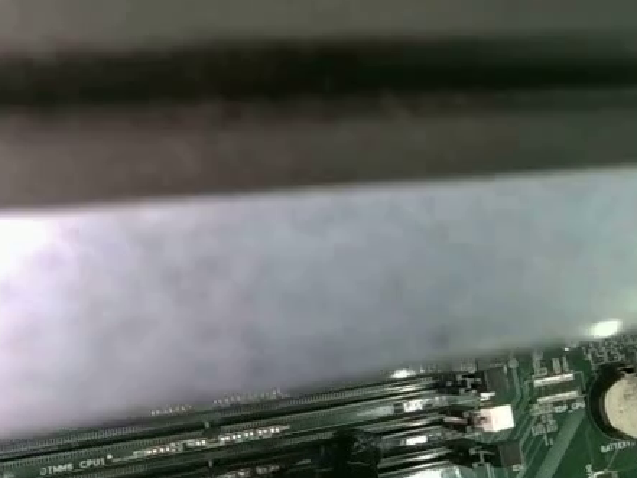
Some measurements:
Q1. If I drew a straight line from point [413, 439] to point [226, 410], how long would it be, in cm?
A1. 5.6

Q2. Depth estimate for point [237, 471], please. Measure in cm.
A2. 15.6

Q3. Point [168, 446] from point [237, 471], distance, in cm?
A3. 2.0

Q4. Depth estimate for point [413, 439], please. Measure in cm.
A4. 16.8

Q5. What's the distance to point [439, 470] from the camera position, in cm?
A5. 17.0

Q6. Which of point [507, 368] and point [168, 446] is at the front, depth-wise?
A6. point [168, 446]

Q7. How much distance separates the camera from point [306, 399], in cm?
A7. 16.4

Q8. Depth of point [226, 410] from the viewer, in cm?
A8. 15.9

